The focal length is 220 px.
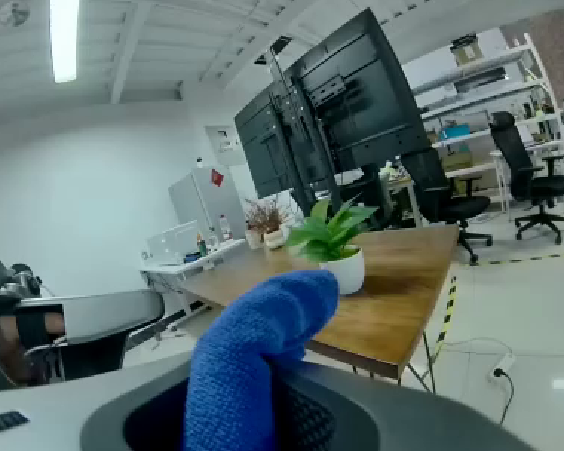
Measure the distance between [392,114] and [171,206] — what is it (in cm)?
219.9

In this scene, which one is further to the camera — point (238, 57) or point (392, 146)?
point (238, 57)

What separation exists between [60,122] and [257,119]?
7.076 ft

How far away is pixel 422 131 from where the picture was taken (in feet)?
2.87

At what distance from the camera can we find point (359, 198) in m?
2.23

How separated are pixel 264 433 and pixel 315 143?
1170 millimetres

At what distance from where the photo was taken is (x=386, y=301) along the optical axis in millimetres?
403

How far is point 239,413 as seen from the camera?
0.06 metres

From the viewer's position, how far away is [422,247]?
58.5 centimetres

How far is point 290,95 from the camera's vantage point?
45.52 inches

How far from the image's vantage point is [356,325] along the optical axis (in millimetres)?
363

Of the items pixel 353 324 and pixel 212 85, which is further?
pixel 212 85

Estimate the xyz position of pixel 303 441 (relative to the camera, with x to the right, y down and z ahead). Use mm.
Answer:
(11, 77, 61)

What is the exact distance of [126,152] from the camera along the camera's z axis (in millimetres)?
2032

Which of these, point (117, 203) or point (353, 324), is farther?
point (117, 203)

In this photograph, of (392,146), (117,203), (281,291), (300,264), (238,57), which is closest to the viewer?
(281,291)

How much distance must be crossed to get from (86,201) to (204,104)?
1.94 m

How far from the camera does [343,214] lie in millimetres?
460

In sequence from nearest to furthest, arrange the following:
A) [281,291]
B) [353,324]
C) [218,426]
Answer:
[218,426] → [281,291] → [353,324]

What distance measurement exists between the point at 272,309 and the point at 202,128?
304.6 cm

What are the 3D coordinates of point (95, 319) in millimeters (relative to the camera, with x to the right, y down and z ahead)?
(-116, 59, 104)

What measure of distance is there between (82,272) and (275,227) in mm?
1931

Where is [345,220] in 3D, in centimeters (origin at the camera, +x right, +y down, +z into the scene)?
(12.8, -1.1, 45.8)
